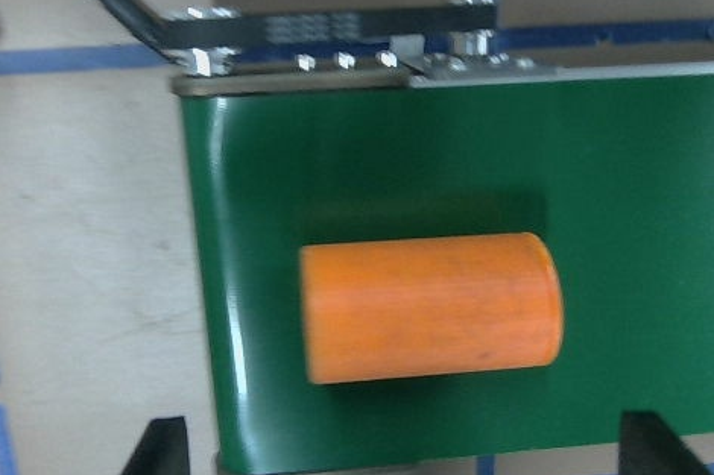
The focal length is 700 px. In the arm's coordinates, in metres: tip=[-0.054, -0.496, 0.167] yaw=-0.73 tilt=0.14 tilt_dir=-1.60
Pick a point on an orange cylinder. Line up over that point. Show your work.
Orange cylinder: pixel (468, 302)
Going straight down, the gripper lands at: (364, 316)
Error right in the image ≈ 0.034 m
Error up in the image ≈ 0.001 m
Image right, in the arm's axes = (cos(yaw), sin(yaw)) = (cos(-0.73), sin(-0.73)) = (0.745, -0.667)
Image up, in the arm's axes = (-sin(yaw), cos(yaw)) = (0.667, 0.745)
Move = error right × image right + error up × image up = 0.034 × (0.745, -0.667) + 0.001 × (0.667, 0.745) = (0.026, -0.022) m
Goal = tip + move = (-0.054, -0.496) + (0.026, -0.022) = (-0.028, -0.518) m
Length of the move = √(0.026² + (-0.022)²) = 0.034 m
Lined up before the move (within 0.02 m)? 0.034 ≥ 0.02, so no
